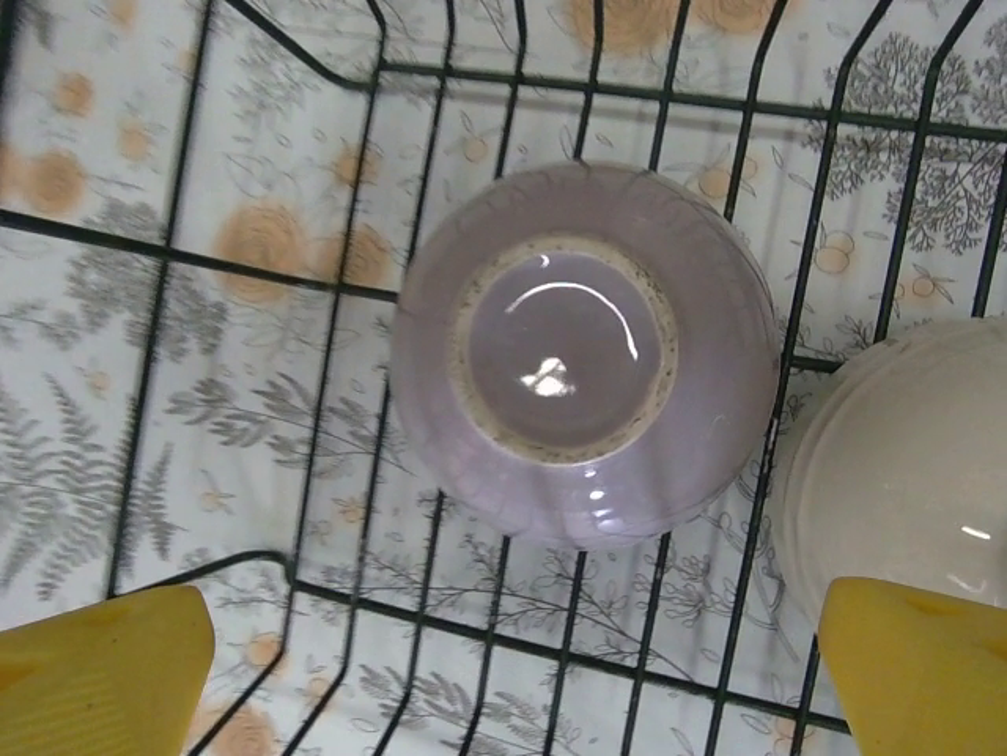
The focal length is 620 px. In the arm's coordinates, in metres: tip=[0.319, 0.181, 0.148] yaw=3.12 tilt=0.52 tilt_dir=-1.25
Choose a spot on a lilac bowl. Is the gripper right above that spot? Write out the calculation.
Lilac bowl: at (582, 355)
Spot straight below the gripper: (554, 540)
Gap right in the picture: about 0.008 m
Gap up in the picture: about 0.042 m
Picture right, in the arm's axes = (cos(yaw), sin(yaw)) = (cos(3.12), sin(3.12)) = (-1.000, 0.022)
Picture up, in the arm's axes = (-sin(yaw), cos(yaw)) = (-0.022, -1.000)
Move = gap right * picture right + gap up * picture up = 0.008 * (-1.000, 0.022) + 0.042 * (-0.022, -1.000) = (-0.009, -0.042) m
Goal = tip + move = (0.319, 0.181) + (-0.009, -0.042) = (0.310, 0.139) m
Distance to move = sqrt((-0.009)^2 + (-0.042)^2) = 0.043 m
Lined up (within 0.02 m)? 0.043 >= 0.02, so no
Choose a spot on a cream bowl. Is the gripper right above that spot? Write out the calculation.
Cream bowl: at (914, 473)
Spot straight below the gripper: (554, 540)
Gap right in the picture: about 0.081 m
Gap up in the picture: about 0.015 m
Picture right, in the arm's axes = (cos(yaw), sin(yaw)) = (cos(3.12), sin(3.12)) = (-1.000, 0.022)
Picture up, in the arm's axes = (-sin(yaw), cos(yaw)) = (-0.022, -1.000)
Move = gap right * picture right + gap up * picture up = 0.081 * (-1.000, 0.022) + 0.015 * (-0.022, -1.000) = (-0.081, -0.013) m
Goal = tip + move = (0.319, 0.181) + (-0.081, -0.013) = (0.238, 0.168) m
Distance to move = sqrt((-0.081)^2 + (-0.013)^2) = 0.082 m
Lined up (within 0.02 m)? 0.082 >= 0.02, so no
